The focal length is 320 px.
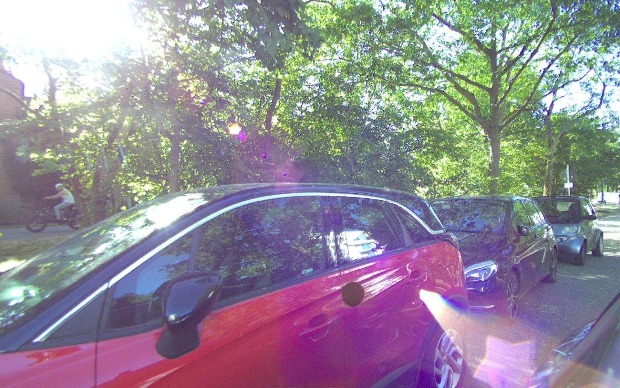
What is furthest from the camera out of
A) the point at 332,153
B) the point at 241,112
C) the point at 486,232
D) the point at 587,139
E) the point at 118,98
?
the point at 587,139

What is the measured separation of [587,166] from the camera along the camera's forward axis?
27296mm

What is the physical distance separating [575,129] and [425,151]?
1795 centimetres

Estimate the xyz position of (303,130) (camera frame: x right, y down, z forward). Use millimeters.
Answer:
(-78, -1920, 10746)

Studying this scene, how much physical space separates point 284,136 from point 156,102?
634 centimetres

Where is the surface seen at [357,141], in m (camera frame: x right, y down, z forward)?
(1.64, -1.48, 10.22)

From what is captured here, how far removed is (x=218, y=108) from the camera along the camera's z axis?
460cm

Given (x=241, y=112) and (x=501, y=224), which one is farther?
(x=241, y=112)

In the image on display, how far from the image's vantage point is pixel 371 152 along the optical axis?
791 centimetres

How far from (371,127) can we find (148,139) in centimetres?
683

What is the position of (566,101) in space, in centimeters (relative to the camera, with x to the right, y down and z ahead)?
(2232, -731, 2741)

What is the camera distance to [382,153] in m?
8.00

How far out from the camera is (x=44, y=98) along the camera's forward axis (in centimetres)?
1083

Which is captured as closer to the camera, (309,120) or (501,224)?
(501,224)

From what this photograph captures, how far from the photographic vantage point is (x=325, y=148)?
11910 millimetres

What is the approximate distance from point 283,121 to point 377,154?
3.83m

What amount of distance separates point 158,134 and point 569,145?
36.0 m

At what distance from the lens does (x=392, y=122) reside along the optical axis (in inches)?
409

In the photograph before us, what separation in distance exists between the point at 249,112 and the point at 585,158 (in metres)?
31.6

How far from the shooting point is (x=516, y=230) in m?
4.29

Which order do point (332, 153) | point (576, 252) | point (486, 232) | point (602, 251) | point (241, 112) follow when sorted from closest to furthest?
point (486, 232) < point (241, 112) < point (576, 252) < point (602, 251) < point (332, 153)

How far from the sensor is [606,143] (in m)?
28.9

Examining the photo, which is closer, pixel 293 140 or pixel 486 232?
pixel 486 232
